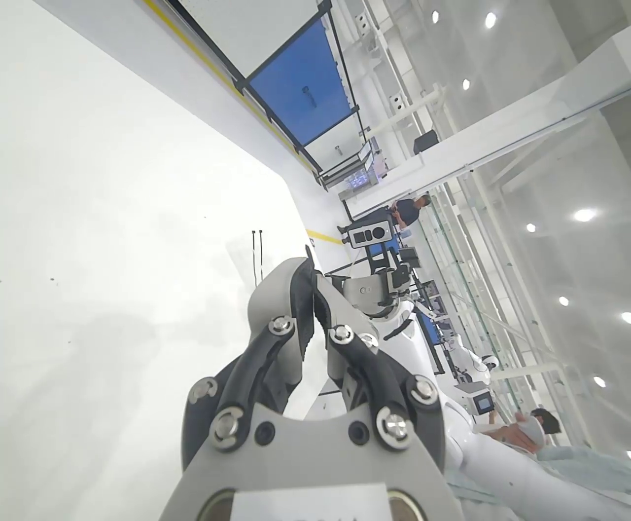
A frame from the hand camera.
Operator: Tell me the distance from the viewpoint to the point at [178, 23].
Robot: 1589 mm
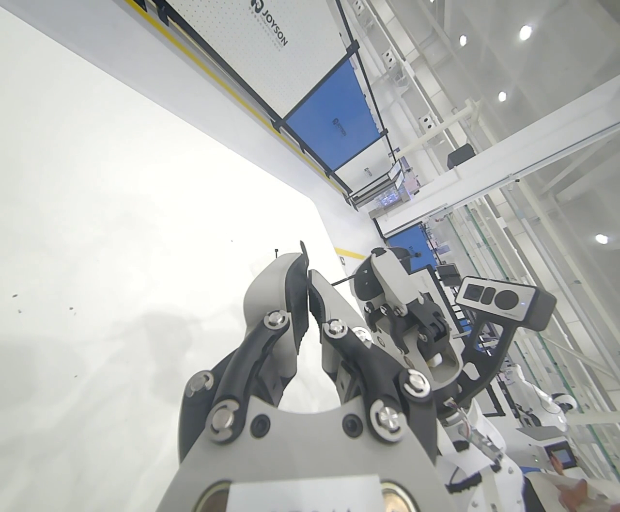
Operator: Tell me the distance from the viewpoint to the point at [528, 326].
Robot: 177 mm
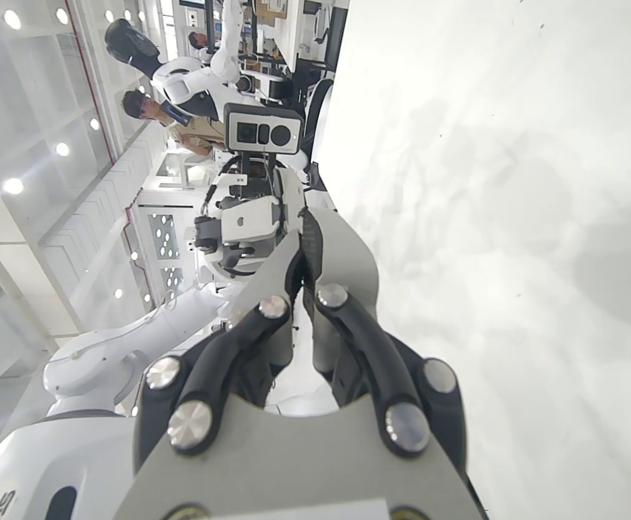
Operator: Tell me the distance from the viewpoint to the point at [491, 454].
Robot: 209 mm
